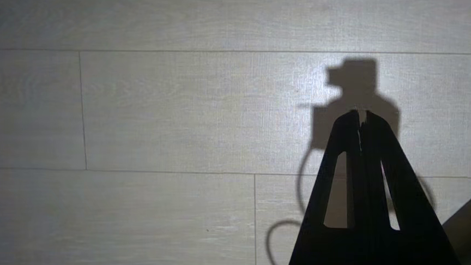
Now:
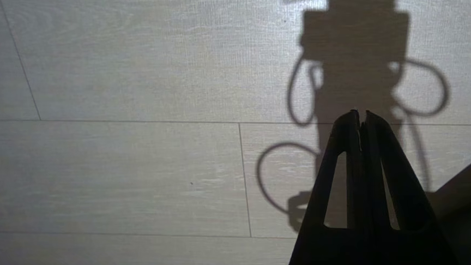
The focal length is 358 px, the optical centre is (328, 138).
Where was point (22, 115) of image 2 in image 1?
[72, 166]
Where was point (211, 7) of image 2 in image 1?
[241, 80]
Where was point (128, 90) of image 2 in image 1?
[165, 144]
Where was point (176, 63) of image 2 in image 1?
[208, 123]
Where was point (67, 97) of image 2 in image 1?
[114, 150]
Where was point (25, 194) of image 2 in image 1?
[55, 239]
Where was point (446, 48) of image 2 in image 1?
[424, 113]
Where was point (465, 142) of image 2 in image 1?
[447, 192]
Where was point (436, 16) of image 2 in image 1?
[415, 88]
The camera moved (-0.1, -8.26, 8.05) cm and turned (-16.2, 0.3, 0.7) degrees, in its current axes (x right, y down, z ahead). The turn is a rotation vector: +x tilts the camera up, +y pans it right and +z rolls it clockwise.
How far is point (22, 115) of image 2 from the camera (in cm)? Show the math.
Match in image 1: (72, 166)
Lens distortion: small
Without the rotation = (72, 166) rotated by (16.2, -0.3, -0.7) degrees = (65, 67)
Disparity in y = 67 - 115 = -48 px
Pixels from centre = 67 - 138 = -71 px
Depth = (focal length * move down - pixels from centre * move ahead) / disparity = (358 * (-8.26) - (-71) * 8.05) / (-48) = (-2957.08 - (-571.55)) / (-48) = -2385.53 / (-48) = 49.7 cm
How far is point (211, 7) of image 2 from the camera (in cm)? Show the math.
Match in image 1: (241, 80)
Lens distortion: small
Without the rotation = (241, 80) rotated by (16.2, -0.3, -0.7) degrees = (229, -31)
Disparity in y = -31 - 7 = -38 px
Pixels from centre = -31 - 138 = -169 px
Depth = (focal length * move down - pixels from centre * move ahead) / disparity = (358 * (-8.26) - (-169) * 8.05) / (-38) = (-2957.08 - (-1360.45)) / (-38) = -1596.63 / (-38) = 42.0 cm
